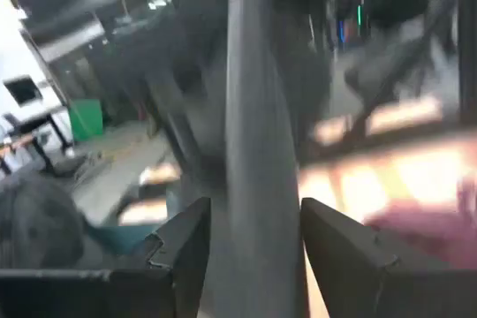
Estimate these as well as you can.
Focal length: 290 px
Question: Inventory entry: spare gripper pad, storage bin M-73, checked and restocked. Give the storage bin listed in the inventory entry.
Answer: Bin M-73

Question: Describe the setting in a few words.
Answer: A blurry indoor room

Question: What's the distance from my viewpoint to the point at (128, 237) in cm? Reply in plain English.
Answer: It's 44.8 cm away.

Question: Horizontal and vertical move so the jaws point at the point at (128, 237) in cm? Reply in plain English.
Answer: It needs 17.3 cm to the left and 20.9 cm down.

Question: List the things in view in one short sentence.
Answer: Two dark gripper fingers, a blurry grey vertical shape, a green box-like object and a dark screen-like shape in the background are in view.

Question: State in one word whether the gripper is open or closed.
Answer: Open

